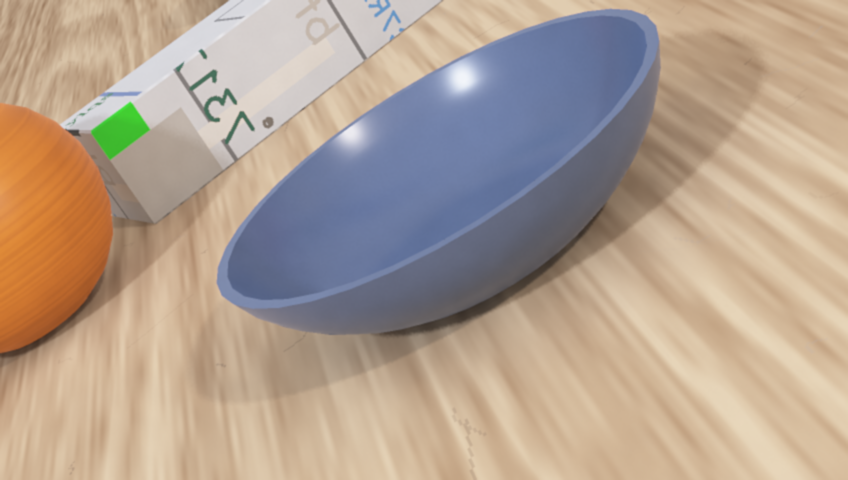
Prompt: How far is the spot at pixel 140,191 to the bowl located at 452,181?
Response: About 17.4 centimeters

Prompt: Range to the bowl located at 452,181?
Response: About 42.8 centimeters

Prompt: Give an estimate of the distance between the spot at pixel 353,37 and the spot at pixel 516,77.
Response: About 18.4 centimeters

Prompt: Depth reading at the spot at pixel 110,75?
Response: About 86.2 centimeters

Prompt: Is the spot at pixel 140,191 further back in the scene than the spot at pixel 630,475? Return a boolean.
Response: True

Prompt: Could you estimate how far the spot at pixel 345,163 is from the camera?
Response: About 43.4 centimeters

